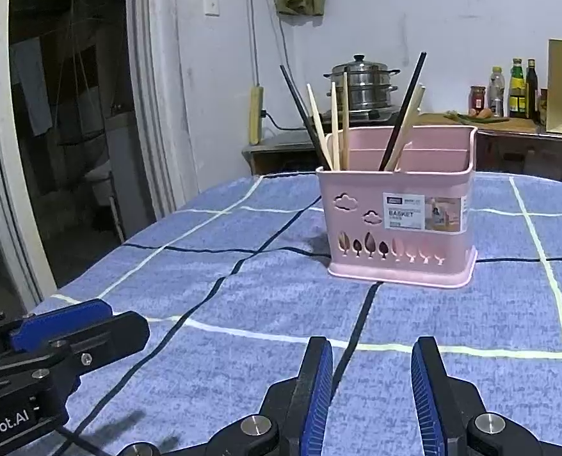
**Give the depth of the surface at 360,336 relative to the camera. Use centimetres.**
Somewhere near 29.7 cm.

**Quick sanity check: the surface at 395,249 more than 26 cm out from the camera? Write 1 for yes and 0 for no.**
1

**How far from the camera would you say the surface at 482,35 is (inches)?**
About 53.4 in.

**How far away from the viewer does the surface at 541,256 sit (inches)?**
13.8 in from the camera.

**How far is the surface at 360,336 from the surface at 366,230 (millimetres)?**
The distance is about 112 mm.

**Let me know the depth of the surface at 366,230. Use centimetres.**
About 37.0 cm.

